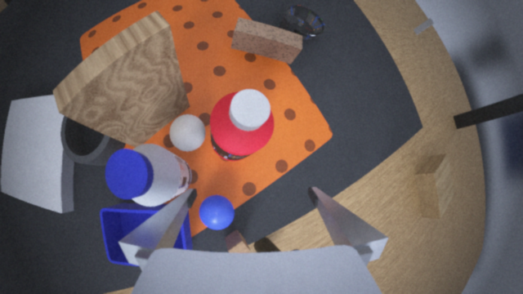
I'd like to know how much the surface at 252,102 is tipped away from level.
approximately 0°
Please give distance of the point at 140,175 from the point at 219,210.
approximately 12.2 centimeters
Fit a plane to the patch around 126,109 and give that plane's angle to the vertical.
approximately 0°
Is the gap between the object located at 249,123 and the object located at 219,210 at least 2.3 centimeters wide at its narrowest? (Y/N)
Y
